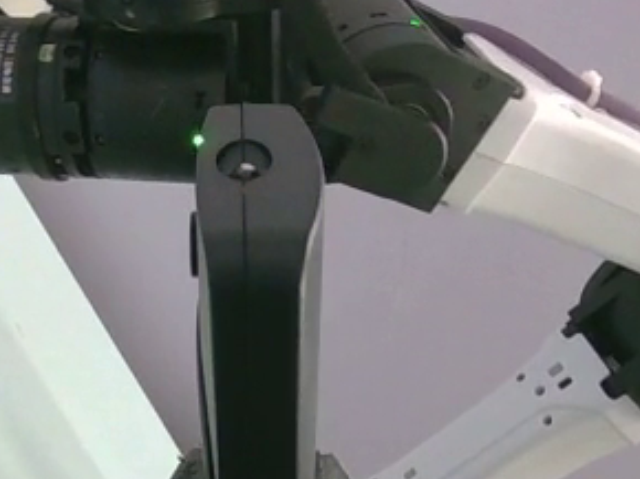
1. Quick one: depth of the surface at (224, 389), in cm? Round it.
It's roughly 9 cm from the lens.
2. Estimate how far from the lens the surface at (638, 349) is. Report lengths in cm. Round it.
Roughly 45 cm.
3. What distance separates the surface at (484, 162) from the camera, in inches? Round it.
It's about 13 in away.
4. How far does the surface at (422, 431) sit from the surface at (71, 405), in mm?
I get 359 mm.
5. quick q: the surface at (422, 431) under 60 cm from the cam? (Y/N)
N
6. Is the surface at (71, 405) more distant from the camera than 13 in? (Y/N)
Y
